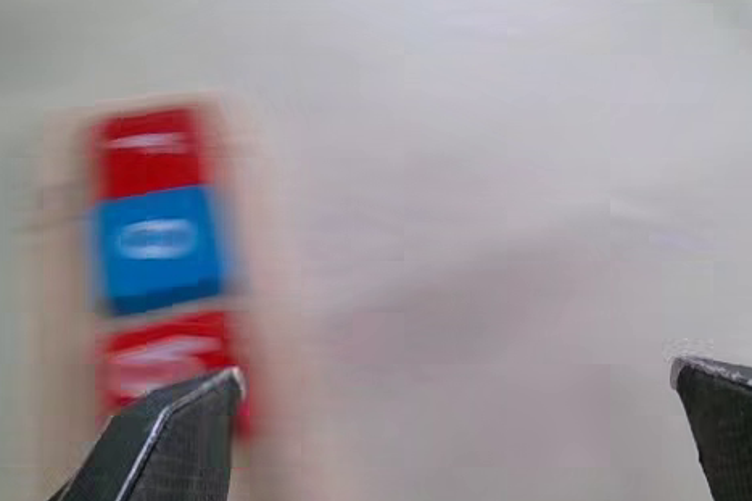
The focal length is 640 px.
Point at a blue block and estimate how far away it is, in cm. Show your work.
Position in the image: (158, 250)
Edges: (97, 261), (218, 239)
Size in the image = sqrt((218 - 97)^2 + (261 - 239)^2) = 123 px
Actual size: about 3.1 cm
Depth = focal length * actual size / size in the image = 640 * 3.1 / 123 = 16.1 cm
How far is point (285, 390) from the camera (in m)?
0.15
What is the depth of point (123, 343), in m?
0.15
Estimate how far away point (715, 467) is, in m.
0.09
